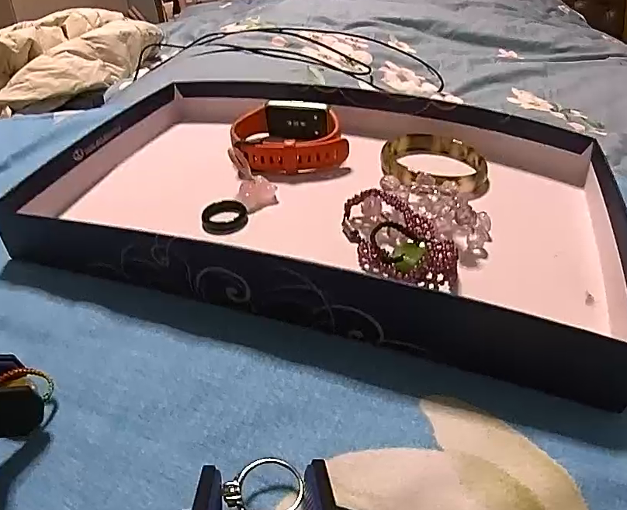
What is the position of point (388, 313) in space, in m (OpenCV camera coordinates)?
(0.024, 0.019, 0.153)

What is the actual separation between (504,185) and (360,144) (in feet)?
0.30

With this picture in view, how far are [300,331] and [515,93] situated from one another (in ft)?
2.59

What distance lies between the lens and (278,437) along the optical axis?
136 millimetres

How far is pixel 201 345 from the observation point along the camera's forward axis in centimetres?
16.7

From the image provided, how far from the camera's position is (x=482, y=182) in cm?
24.9

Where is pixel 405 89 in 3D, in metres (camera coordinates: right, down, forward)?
(0.150, -0.271, 0.730)

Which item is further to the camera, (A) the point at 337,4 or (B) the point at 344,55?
(A) the point at 337,4

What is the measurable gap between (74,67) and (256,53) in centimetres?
37.9

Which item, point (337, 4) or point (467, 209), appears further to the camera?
point (337, 4)

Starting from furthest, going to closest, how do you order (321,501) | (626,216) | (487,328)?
(626,216)
(487,328)
(321,501)

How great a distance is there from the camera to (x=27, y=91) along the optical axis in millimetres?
694

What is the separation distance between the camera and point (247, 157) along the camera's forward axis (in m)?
0.26

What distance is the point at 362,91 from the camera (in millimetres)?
299

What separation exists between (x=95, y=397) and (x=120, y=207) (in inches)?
5.13

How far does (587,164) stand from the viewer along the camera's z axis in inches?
10.24

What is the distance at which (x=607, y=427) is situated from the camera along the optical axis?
5.26 inches

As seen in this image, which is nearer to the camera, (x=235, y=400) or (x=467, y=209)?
(x=235, y=400)

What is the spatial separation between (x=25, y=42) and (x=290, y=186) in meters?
0.83

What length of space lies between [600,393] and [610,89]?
965 mm

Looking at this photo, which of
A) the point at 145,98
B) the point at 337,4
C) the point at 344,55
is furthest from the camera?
the point at 337,4

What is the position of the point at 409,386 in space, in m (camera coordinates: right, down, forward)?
(0.032, 0.042, 0.150)

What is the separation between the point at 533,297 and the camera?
0.18 m
